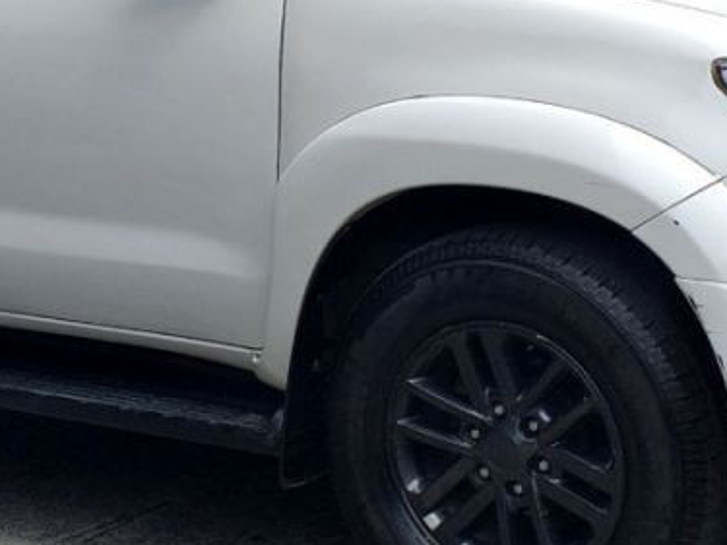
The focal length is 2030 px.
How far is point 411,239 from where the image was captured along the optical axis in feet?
13.7

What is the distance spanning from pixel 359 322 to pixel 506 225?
374mm

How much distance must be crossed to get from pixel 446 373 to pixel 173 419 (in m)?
0.62

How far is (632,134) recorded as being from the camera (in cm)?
376

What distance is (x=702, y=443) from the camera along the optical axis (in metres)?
3.76

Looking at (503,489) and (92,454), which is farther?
(92,454)

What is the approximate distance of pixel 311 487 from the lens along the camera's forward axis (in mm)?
5243

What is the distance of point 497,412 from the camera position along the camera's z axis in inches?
157

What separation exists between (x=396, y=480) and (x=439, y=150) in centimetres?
69

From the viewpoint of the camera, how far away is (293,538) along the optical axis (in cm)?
481

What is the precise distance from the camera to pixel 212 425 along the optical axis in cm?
426

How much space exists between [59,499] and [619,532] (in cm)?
178

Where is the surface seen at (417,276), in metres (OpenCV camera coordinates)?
(0.11, 0.01, 4.03)

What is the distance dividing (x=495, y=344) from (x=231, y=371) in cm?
77

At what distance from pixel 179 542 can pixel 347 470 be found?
29.6 inches

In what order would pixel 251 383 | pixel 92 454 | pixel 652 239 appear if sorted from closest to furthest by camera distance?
pixel 652 239 → pixel 251 383 → pixel 92 454

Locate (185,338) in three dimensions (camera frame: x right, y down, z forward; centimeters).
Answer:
(-38, 14, 437)

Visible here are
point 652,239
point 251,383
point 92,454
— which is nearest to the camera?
point 652,239

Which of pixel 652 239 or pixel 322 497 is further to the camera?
pixel 322 497

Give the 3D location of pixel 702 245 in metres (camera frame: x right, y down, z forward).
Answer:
(0.61, -0.05, 3.67)

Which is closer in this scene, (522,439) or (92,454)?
(522,439)

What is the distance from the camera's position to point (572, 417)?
3.88 metres

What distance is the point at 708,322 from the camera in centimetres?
370
